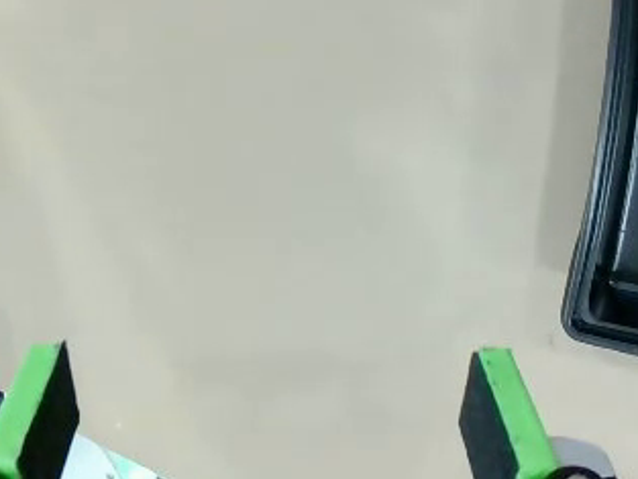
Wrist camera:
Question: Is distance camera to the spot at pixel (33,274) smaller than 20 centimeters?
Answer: no

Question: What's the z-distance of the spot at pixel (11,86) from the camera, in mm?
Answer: Somewhere near 422 millimeters.

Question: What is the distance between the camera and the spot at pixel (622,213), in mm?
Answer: Looks like 269 millimeters.

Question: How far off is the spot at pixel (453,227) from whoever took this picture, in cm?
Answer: It's roughly 31.1 centimeters from the lens.

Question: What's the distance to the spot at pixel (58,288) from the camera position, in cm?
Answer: It's roughly 46.2 centimeters from the lens.

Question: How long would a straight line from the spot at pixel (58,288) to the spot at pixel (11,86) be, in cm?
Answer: Around 13.6 centimeters, point to point.

